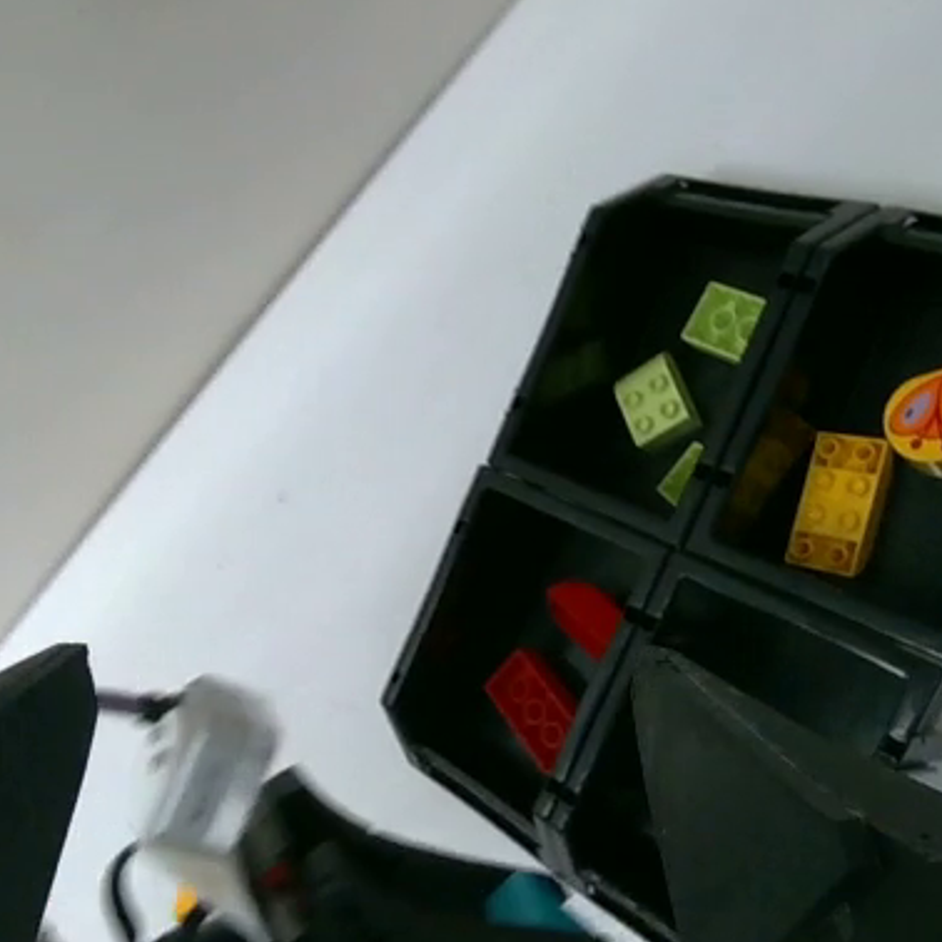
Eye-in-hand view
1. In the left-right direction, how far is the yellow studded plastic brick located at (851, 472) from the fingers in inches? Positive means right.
8
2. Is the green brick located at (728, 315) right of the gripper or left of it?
right
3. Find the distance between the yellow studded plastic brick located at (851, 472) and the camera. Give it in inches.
18
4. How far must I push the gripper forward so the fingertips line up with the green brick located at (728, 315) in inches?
13
